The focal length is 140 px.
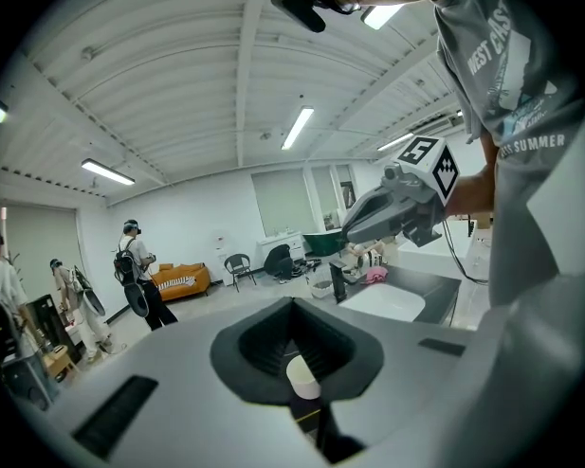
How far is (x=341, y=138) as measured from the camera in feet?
10.283

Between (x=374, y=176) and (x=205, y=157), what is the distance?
5.547 m

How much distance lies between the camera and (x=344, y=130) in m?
2.510

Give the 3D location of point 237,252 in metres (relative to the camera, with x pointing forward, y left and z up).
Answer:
(3.343, 1.340, -0.456)

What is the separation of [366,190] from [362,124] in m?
2.611

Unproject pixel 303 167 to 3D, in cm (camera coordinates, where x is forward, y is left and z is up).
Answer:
(393.9, -33.7, 196.3)

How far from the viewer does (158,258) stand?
106.27 inches

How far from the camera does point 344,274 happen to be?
61.3 cm

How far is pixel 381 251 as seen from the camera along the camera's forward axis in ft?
6.692

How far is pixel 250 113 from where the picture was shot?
66.37 inches

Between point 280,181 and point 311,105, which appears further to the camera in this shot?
point 280,181

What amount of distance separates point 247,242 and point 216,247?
0.759 meters

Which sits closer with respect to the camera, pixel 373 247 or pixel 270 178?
pixel 373 247

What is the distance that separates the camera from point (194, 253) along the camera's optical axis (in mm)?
3017

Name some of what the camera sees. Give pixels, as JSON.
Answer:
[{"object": "ribbed white ceiling", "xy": [177, 76]}]

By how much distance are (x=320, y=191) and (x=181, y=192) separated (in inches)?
150.41

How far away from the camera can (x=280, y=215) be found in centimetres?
376.1

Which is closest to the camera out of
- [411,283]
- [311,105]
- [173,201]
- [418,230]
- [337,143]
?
[418,230]
